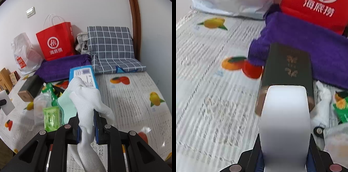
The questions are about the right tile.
Input: Depth to the dark green box at x=287, y=76, please. No need to be exact.
Output: 23 cm.
Input: Depth ordering question: the white foam block at x=284, y=125 in front of the fruit-print tablecloth at x=184, y=86 relative to the camera?
Output: Yes.
Input: Let me check the distance from the fruit-print tablecloth at x=184, y=86 to the dark green box at x=287, y=76. No need to be exact.
Output: 18 cm.
Input: i need the depth for pixel x=219, y=27
No need to be exact.
Output: 39 cm.
Input: I'd like the distance from the camera to pixel x=206, y=71. No need to be exact.
Output: 29 cm.
Input: How far away from the viewer does pixel x=281, y=125 sit? No need to be exact.
Output: 9 cm.
